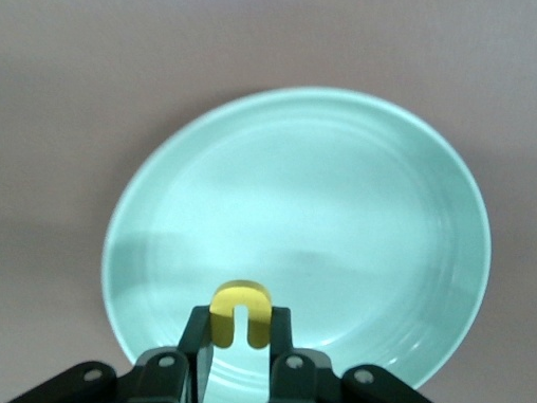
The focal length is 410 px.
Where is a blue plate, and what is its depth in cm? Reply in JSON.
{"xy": [320, 195], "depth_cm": 21.6}
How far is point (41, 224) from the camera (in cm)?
21.6
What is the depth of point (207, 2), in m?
0.19
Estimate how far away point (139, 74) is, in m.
0.20
